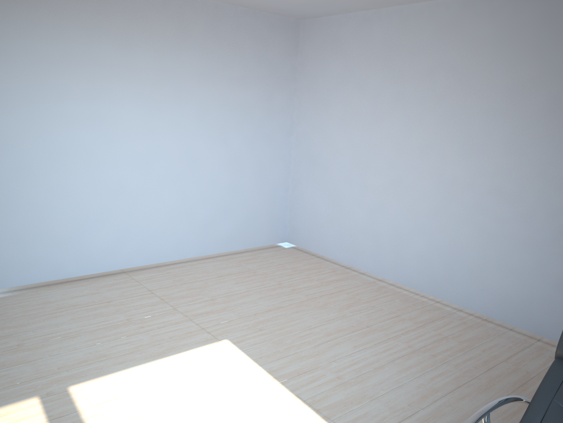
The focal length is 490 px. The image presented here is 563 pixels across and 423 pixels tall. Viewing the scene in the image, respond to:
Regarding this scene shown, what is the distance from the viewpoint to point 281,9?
5547 mm

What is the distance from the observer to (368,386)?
3334 millimetres

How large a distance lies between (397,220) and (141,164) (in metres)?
2.80

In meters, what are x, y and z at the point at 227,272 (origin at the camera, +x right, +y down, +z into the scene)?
(-0.60, 0.69, 5.46)

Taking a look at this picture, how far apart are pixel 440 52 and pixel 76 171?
3713mm

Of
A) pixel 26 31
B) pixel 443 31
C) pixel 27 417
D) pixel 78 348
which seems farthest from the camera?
pixel 443 31

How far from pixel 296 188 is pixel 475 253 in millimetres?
2586

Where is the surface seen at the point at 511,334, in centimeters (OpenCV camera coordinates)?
(203, 109, 431)

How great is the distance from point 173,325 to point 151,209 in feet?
5.47

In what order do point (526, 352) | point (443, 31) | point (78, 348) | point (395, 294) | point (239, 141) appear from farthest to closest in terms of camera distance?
1. point (239, 141)
2. point (395, 294)
3. point (443, 31)
4. point (526, 352)
5. point (78, 348)

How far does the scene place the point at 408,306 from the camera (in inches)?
189

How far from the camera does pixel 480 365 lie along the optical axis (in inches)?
147

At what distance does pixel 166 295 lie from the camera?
4709 millimetres

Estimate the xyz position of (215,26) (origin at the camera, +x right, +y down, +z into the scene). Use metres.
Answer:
(-0.73, -2.04, 5.40)

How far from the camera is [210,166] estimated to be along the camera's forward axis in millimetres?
5713

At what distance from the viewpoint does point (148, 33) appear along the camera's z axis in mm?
4935

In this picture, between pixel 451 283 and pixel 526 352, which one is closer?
pixel 526 352

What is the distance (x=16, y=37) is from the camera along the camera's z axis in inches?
166

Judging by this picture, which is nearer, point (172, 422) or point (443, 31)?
point (172, 422)

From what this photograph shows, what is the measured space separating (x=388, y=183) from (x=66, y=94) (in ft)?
11.0

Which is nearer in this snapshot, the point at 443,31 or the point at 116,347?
the point at 116,347

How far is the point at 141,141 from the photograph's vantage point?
5111 millimetres

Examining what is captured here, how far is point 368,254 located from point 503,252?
1.58 meters
